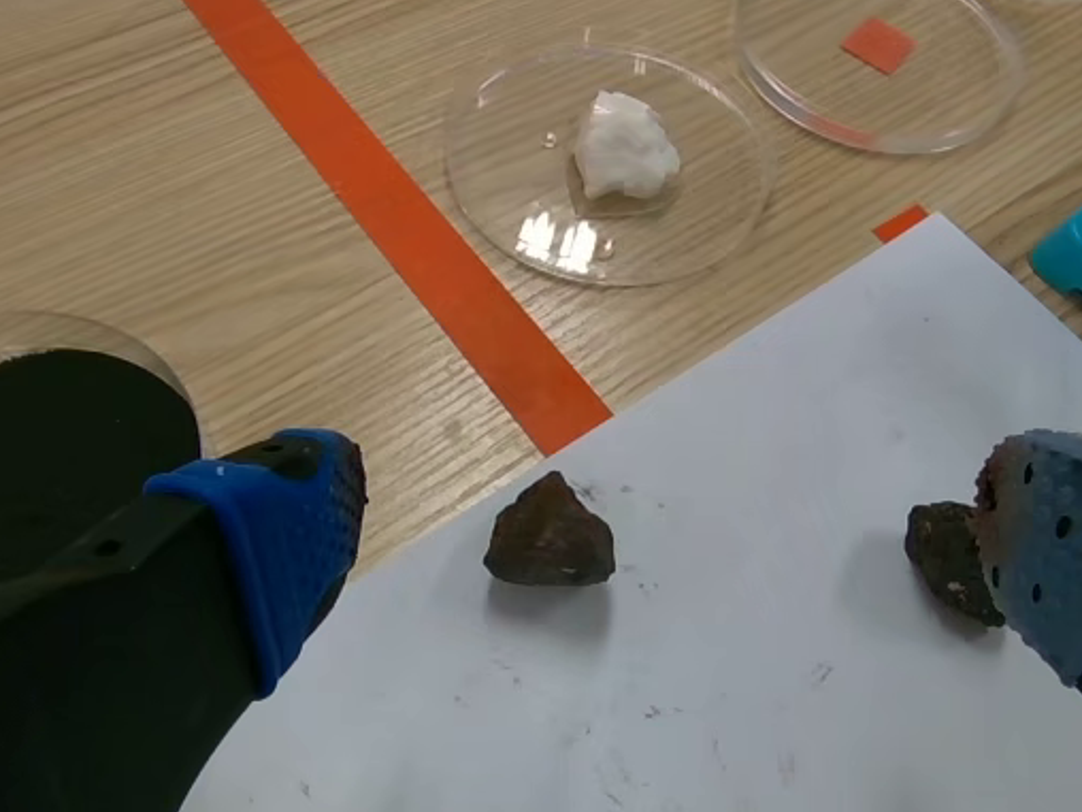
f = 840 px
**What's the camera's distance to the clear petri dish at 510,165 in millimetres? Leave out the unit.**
230

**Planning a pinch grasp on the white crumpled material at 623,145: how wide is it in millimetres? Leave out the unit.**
26

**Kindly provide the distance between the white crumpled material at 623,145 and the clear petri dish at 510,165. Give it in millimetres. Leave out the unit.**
33

